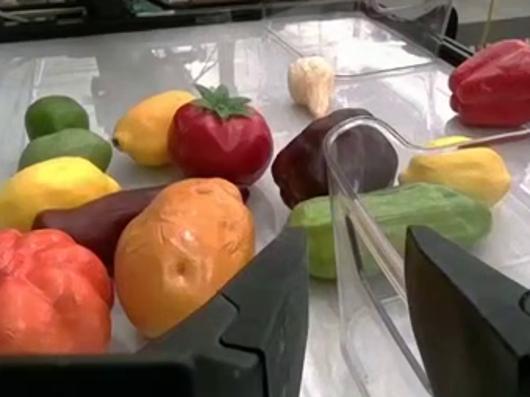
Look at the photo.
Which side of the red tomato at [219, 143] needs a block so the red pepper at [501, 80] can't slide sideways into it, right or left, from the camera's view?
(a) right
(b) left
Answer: (a)
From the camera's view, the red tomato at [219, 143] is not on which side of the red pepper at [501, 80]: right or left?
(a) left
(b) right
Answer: (b)
